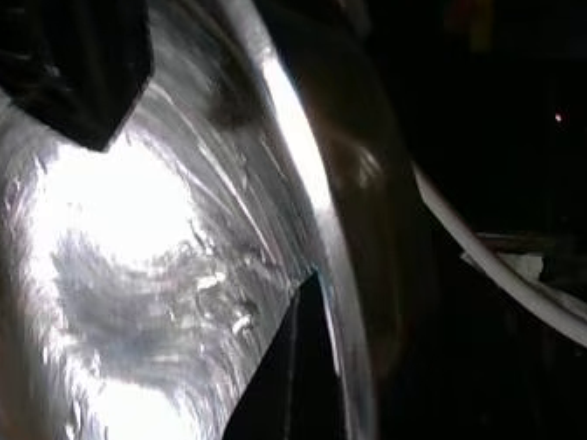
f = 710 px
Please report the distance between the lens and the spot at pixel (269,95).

Roughly 68 mm

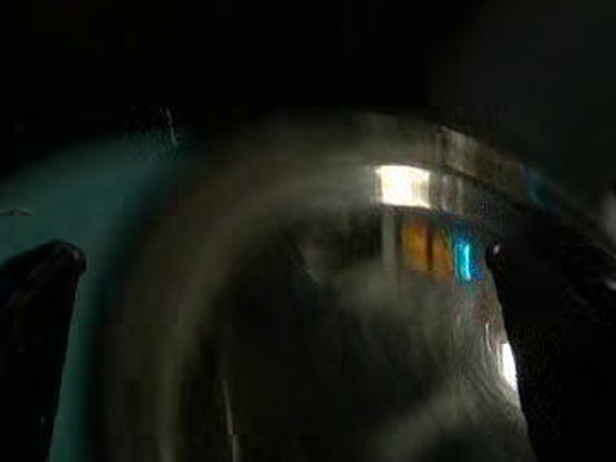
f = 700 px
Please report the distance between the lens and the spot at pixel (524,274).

Roughly 105 mm

